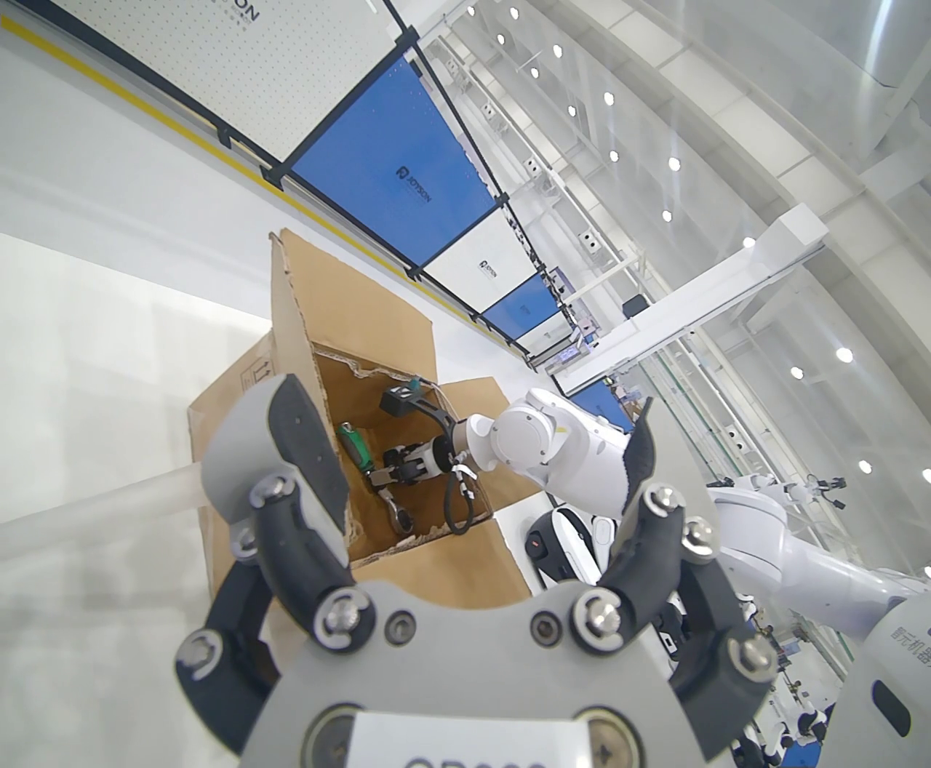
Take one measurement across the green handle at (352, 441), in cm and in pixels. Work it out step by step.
True span ≈ 8.7 cm
Edge pixels: (342, 424), (370, 471)
Span in pixels = √((370 - 342)² + (471 - 424)²) = 55 px
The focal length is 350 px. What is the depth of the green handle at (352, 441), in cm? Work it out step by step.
Distance from the camera = focal length × true span / span in pixels = 350 × 8.7 / 55 = 55.4 cm
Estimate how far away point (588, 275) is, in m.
7.300
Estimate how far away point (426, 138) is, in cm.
228.6
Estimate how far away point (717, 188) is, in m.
6.895
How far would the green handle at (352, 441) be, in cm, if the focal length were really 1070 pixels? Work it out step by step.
Distance from the camera = focal length × true span / span in pixels = 1070 × 8.7 / 55 = 169.3 cm
